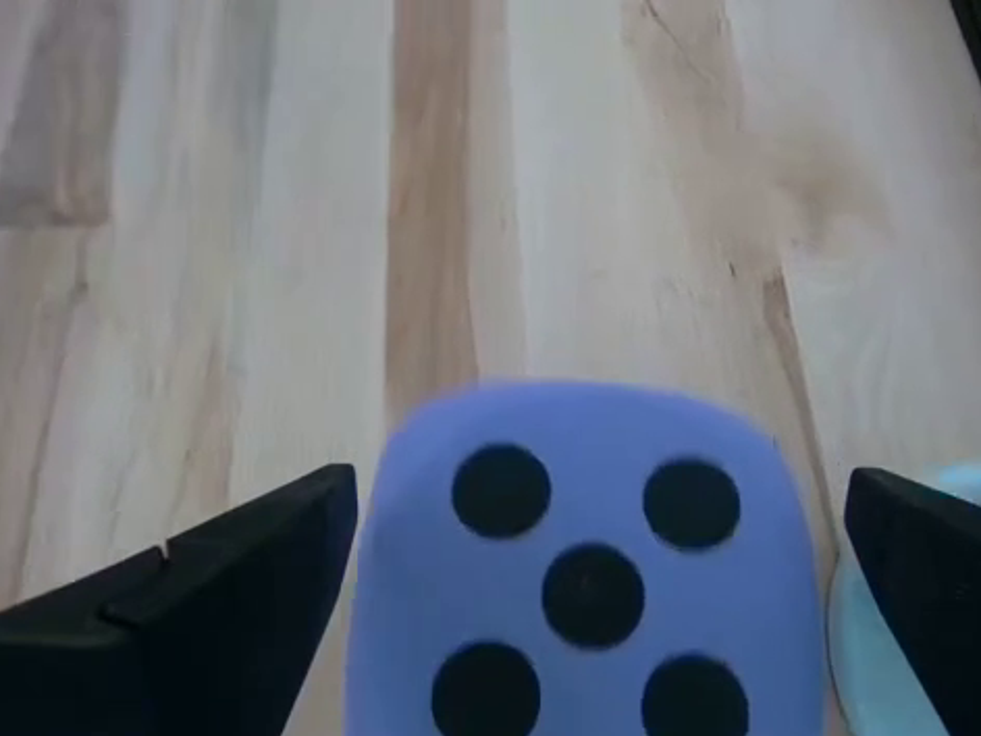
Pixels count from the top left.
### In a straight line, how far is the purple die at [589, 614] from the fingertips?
About 0.8 in.

